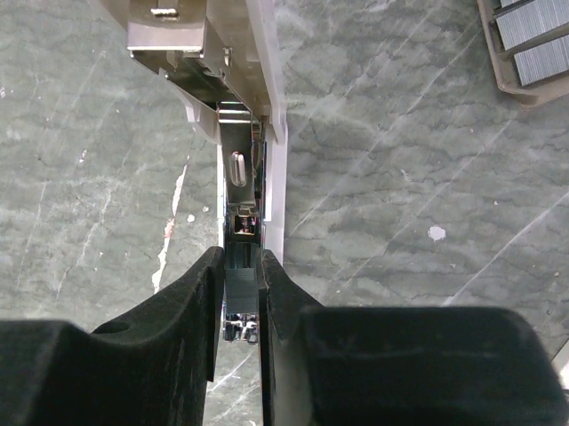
Q1. Out of the spot at pixel (233, 53) and the spot at pixel (67, 150), which is closer in?
A1. Going with the spot at pixel (233, 53).

Q2. Out of the spot at pixel (414, 28) and the spot at pixel (143, 191), which is closer in?
A2. Going with the spot at pixel (414, 28).

Q3. distance from camera to the spot at pixel (515, 153)? Answer in centimeters.
A3. Close to 16.5 centimeters.

Q4. Is it more than 30 centimeters from the camera to the spot at pixel (321, 94)? Answer yes or no.
A4. No.

